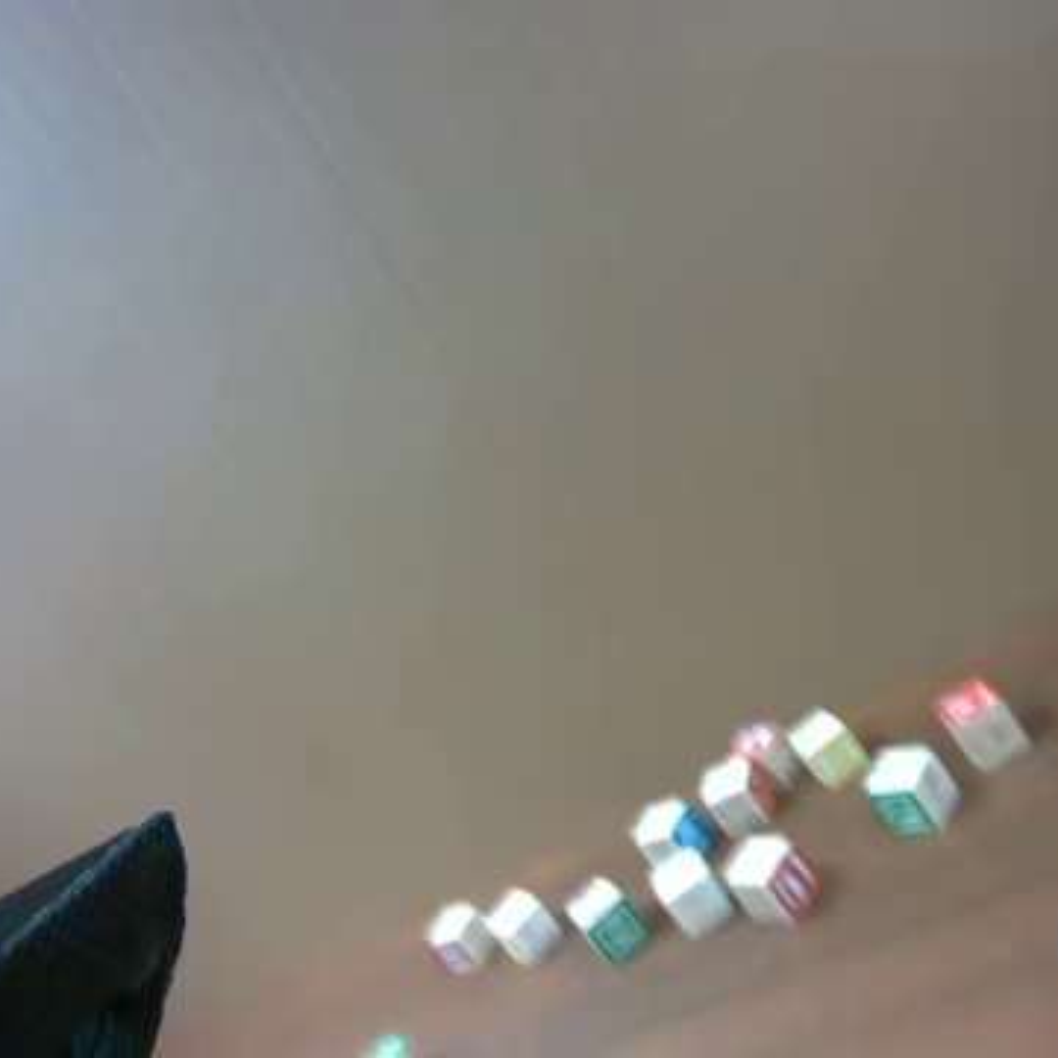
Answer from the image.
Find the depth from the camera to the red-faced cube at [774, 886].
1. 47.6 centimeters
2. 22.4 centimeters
1
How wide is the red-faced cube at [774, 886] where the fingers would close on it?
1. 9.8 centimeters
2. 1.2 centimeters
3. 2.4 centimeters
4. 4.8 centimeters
4
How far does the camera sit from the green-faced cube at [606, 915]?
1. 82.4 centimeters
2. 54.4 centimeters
2
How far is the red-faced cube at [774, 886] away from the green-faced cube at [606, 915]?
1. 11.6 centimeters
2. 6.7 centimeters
1
